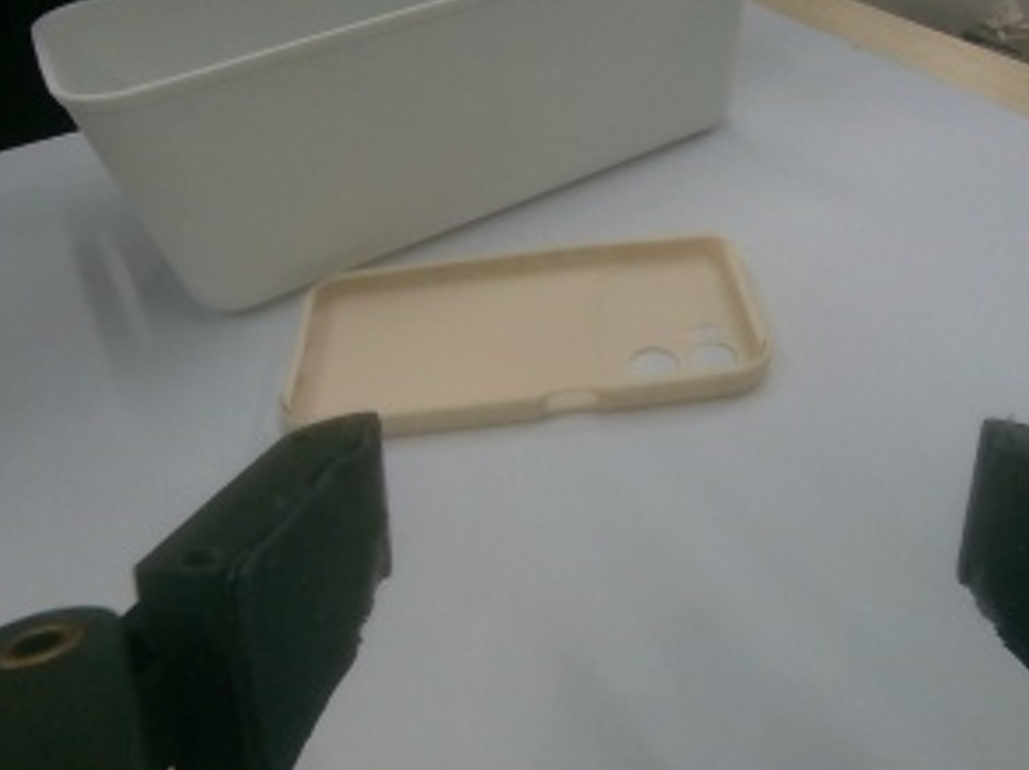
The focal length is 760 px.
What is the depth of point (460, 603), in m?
0.212
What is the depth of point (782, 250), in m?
0.313
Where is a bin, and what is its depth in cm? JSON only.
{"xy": [390, 124], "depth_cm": 28.1}
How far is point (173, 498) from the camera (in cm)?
24.2
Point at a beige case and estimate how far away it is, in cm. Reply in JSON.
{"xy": [530, 334], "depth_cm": 28.4}
